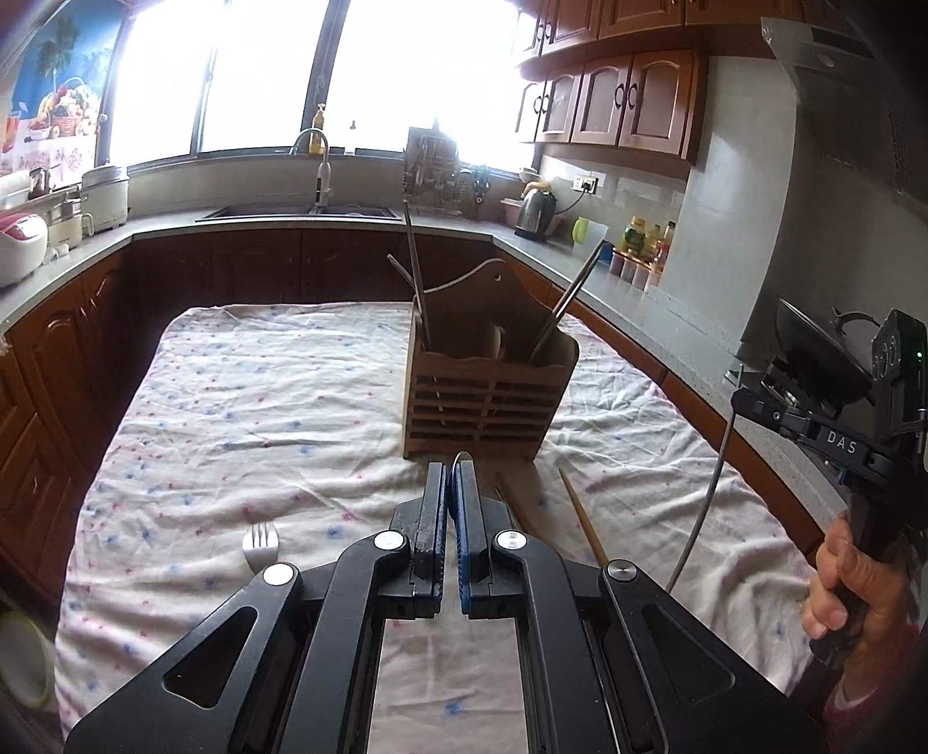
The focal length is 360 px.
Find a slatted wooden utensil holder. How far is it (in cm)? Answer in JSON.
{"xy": [478, 399], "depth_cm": 31.7}
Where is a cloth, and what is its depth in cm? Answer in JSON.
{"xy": [259, 412], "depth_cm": 35.3}
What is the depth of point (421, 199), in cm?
152.7
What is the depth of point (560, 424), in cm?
43.2
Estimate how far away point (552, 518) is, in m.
0.306
